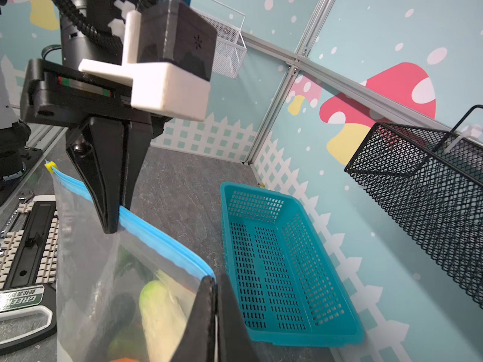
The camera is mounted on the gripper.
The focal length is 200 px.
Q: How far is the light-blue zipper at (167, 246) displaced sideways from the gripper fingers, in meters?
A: Left: 0.026 m
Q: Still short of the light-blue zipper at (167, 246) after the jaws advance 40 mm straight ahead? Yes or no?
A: No
